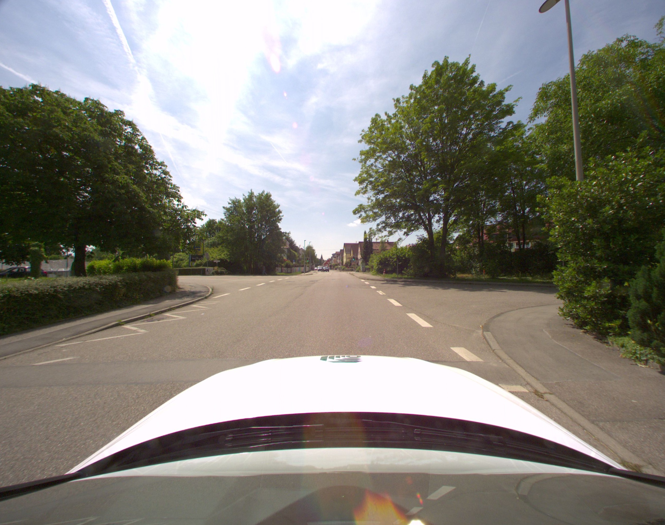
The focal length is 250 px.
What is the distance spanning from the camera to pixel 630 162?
4.43 m

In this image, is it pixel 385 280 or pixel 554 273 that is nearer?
pixel 554 273

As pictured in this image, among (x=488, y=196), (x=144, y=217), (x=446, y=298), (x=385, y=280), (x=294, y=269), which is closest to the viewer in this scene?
(x=446, y=298)

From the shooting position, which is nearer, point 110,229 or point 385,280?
point 110,229

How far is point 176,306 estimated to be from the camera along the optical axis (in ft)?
30.0

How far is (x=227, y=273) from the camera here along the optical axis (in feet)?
134

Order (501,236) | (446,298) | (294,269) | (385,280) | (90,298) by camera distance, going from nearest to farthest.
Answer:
(90,298) < (446,298) < (385,280) < (501,236) < (294,269)

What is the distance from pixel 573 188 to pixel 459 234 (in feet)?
79.2

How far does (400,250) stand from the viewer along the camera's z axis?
2826cm

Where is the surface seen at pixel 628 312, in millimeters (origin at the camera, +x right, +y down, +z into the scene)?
(4311, 748, 3684)

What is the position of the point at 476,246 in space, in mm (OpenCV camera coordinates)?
(15172, -1530, 27180)

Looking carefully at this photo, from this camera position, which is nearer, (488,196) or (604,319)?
(604,319)

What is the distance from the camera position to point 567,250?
5044mm

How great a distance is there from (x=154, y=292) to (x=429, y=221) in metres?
20.2

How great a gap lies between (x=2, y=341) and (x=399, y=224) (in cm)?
2330

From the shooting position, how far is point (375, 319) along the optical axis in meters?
6.69

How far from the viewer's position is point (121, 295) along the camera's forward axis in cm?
878

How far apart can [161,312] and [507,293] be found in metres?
13.9

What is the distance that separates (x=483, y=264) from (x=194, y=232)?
24.7 meters

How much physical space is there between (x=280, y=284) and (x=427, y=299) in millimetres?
11685

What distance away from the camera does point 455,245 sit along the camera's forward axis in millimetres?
28574

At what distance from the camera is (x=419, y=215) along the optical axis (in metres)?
22.5

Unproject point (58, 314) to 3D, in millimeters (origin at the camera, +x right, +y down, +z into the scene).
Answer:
(-7482, 1406, 6675)
